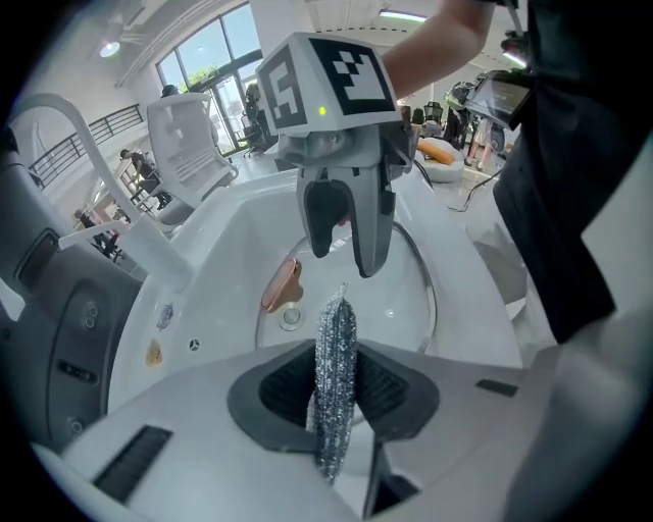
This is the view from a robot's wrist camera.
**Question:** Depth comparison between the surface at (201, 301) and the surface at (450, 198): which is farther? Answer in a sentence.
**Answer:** Comparing the surface at (450, 198) and the surface at (201, 301), the more distant object is the surface at (450, 198).

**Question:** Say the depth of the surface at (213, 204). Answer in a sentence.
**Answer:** In this image, the depth of the surface at (213, 204) is roughly 30.2 centimeters.

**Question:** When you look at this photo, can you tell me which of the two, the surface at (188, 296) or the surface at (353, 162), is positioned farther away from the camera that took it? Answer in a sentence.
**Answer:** Comparing the surface at (353, 162) and the surface at (188, 296), the more distant object is the surface at (188, 296).

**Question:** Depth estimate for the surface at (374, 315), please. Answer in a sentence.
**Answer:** From where the picture was taken, the surface at (374, 315) is about 26.1 centimeters away.

